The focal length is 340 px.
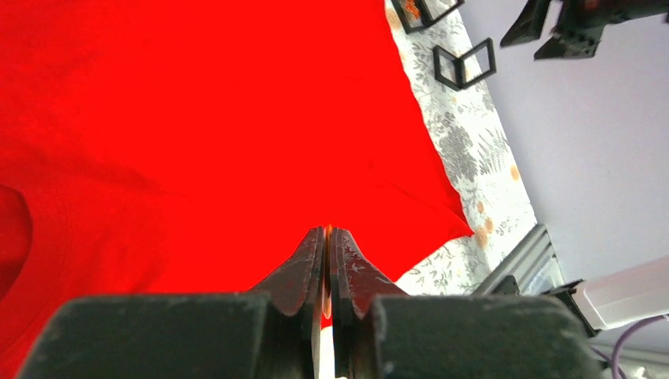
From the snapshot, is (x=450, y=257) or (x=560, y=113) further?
(x=560, y=113)

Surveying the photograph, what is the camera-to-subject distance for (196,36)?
0.349 m

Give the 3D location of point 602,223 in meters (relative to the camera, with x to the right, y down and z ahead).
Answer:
(0.538, 0.060, 0.678)

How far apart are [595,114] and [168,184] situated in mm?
729

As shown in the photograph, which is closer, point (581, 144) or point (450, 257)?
point (450, 257)

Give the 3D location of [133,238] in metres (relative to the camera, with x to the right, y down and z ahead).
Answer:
(-0.161, 0.036, 0.267)

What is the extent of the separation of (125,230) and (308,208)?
18.2 centimetres

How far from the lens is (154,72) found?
0.315 meters

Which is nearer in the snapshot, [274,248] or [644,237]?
[274,248]

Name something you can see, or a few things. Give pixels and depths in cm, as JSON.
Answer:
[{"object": "brooch", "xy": [327, 237], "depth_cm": 12.7}]

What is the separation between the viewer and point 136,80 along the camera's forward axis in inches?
11.96

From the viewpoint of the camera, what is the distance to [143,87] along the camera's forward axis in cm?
30.7

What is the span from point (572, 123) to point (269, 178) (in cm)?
62.4

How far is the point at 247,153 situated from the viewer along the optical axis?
356mm

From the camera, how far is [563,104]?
65.9cm

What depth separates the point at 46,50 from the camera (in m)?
0.266

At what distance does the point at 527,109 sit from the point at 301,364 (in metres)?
0.792

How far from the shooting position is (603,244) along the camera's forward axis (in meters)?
0.689
